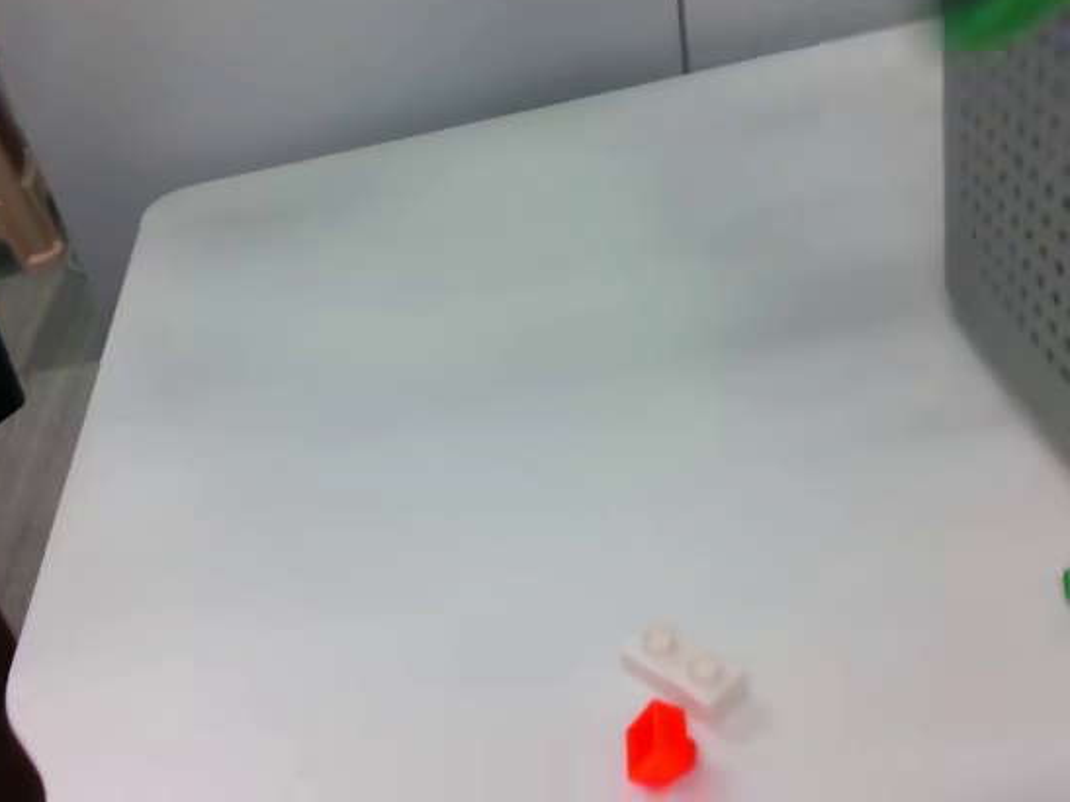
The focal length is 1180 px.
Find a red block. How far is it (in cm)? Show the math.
Location: (660, 744)
Edges: (626, 744), (695, 744)
Apparent size = 695 - 626 = 69 px
Real size ~ 1.8 cm
Depth = focal length * real size / apparent size = 1180 * 1.8 / 69 = 30.8 cm
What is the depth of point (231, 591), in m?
0.394
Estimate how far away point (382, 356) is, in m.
0.495
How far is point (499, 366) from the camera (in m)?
0.472
